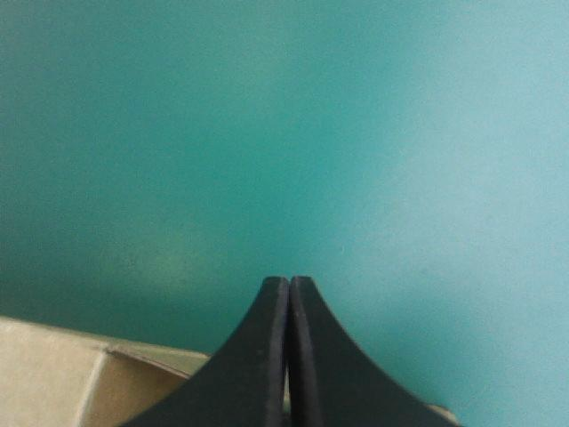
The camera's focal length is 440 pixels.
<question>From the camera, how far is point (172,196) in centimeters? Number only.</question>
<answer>34.8</answer>
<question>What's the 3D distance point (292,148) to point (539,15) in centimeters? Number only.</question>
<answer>18.3</answer>
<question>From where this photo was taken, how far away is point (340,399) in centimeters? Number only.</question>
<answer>6.6</answer>
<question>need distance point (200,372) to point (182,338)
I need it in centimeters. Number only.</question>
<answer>26.3</answer>
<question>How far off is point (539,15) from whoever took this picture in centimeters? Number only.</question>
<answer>28.9</answer>
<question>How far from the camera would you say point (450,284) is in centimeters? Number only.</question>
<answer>27.2</answer>
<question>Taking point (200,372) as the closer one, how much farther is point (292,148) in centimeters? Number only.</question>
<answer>25.1</answer>
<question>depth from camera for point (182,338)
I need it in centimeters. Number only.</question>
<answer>31.9</answer>
